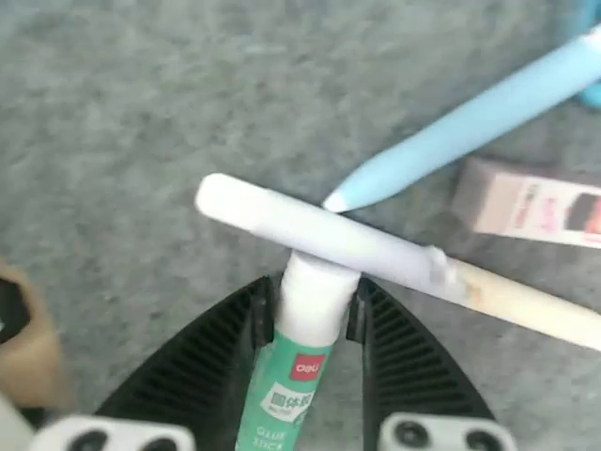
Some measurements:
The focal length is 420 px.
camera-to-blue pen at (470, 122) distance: 4 inches
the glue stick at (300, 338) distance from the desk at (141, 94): 3 inches
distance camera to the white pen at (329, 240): 5 inches
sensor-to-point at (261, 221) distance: 4 inches
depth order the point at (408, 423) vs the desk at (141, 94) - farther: the desk at (141, 94)
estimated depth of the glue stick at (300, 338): 5 inches
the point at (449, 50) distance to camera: 4 inches
